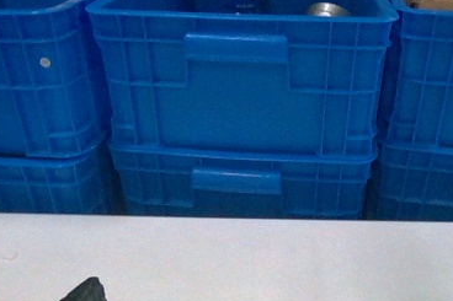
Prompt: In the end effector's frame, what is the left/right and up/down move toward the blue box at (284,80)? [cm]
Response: 0.8 cm right, 11.5 cm down

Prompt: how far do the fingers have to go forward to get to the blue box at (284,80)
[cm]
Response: 43.2 cm

